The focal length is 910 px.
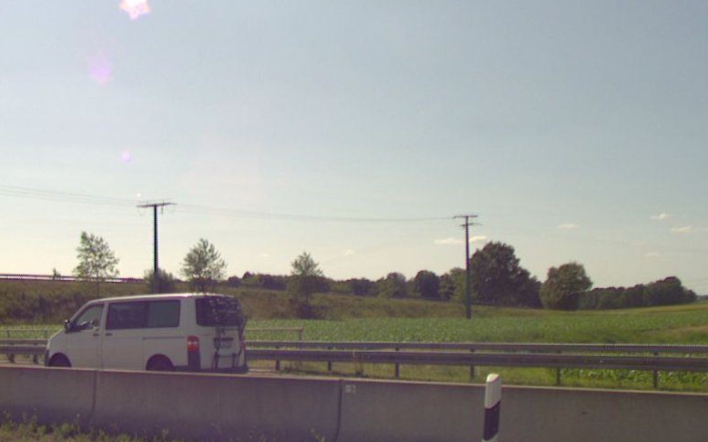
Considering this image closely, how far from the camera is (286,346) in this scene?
52.3 ft

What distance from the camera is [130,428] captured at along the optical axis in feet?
33.2

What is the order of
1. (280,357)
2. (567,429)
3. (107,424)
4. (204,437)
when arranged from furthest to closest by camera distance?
(280,357) → (107,424) → (204,437) → (567,429)

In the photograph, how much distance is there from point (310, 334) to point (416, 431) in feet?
24.4

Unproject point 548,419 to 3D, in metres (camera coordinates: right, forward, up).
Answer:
(1.61, 8.08, -1.65)

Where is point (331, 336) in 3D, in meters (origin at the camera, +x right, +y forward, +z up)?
(-0.40, 16.11, -1.97)

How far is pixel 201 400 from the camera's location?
9787mm

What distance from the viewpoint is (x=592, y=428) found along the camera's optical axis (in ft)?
25.4

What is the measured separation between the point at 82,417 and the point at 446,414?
4.70 metres

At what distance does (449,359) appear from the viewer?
2244 cm

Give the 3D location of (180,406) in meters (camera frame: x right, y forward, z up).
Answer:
(-1.92, 9.91, -2.01)

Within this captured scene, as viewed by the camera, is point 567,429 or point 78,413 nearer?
point 567,429

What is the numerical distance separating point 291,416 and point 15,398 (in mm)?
4419

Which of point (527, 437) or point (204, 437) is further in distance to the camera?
point (204, 437)

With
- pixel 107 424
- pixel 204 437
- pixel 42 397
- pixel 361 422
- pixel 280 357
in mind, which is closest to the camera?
pixel 361 422

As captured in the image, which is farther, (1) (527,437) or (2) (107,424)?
(2) (107,424)

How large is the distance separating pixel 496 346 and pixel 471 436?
46.5 feet

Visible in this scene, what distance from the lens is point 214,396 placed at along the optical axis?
9.73 meters

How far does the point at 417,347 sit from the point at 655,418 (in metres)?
15.6

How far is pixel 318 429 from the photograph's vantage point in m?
9.01

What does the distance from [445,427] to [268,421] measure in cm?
191

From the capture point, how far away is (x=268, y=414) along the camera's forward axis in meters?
9.30

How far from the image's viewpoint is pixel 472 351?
22212 millimetres
